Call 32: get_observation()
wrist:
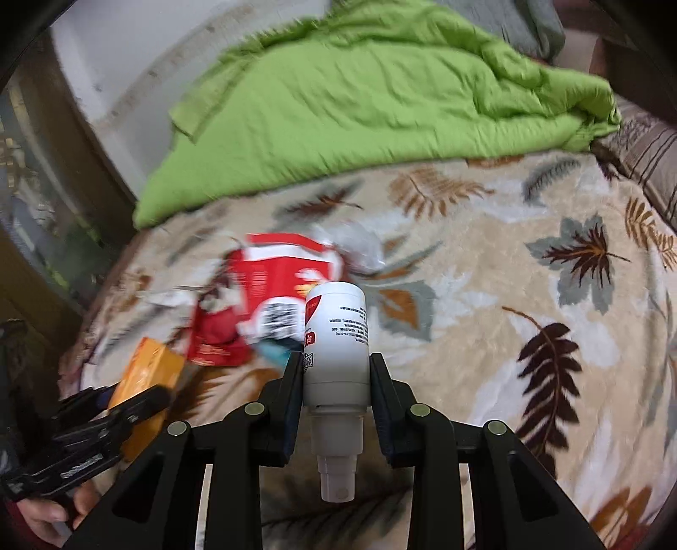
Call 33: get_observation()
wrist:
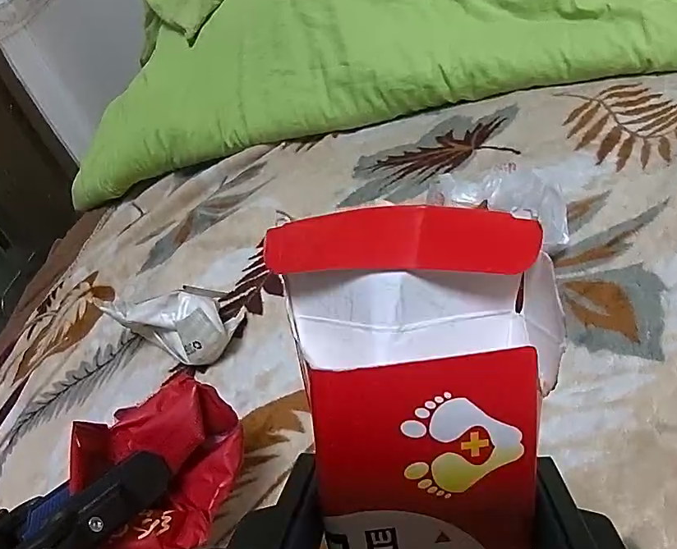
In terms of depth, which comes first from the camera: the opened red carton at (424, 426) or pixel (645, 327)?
the opened red carton at (424, 426)
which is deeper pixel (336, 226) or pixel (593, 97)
pixel (593, 97)
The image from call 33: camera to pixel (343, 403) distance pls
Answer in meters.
0.092 metres
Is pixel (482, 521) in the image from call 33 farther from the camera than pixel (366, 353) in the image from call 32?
no
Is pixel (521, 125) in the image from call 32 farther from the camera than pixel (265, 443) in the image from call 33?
yes
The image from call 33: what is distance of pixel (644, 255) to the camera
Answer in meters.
0.226 metres
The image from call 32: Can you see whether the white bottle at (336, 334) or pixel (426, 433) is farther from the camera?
the white bottle at (336, 334)
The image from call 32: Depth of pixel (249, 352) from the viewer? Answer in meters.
0.237 metres
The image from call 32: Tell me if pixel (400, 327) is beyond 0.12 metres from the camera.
yes
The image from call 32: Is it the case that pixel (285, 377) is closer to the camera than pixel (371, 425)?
yes
